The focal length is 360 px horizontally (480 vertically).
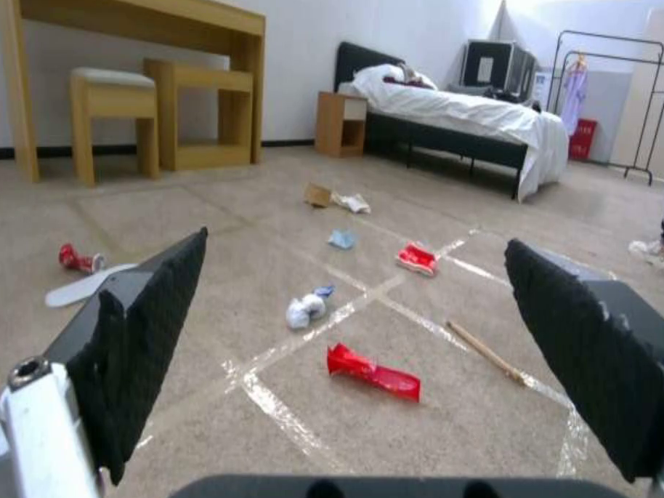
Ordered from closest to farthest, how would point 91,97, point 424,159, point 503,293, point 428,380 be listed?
1. point 428,380
2. point 503,293
3. point 91,97
4. point 424,159

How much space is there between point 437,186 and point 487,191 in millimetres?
445

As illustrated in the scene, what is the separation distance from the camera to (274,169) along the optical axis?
257.9cm

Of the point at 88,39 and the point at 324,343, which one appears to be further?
the point at 88,39

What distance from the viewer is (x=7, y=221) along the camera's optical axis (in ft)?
4.23

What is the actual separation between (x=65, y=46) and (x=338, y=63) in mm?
2417

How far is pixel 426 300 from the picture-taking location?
122.4 cm

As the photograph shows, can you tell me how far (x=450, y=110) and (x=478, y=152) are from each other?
1.204ft

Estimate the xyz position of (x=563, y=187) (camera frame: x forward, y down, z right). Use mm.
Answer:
(3461, -451, 2275)

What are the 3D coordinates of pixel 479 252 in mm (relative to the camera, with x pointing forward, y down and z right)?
(1699, 12, 708)

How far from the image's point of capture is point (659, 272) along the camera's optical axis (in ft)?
5.88

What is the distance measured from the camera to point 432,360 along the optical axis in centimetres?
95.0

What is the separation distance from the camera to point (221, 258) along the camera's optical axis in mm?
1278

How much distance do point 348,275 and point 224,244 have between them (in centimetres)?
49.1

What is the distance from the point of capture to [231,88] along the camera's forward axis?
7.748 feet

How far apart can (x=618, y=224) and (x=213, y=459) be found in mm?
2970

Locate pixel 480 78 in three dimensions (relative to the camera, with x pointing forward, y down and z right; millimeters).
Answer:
(6053, -2206, 2563)

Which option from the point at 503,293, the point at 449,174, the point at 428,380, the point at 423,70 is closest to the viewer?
the point at 428,380

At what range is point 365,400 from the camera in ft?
2.61

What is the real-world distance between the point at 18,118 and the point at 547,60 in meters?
7.57

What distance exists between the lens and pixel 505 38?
698.6 centimetres

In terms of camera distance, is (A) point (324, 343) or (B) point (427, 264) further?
(B) point (427, 264)

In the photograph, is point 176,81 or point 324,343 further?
point 176,81
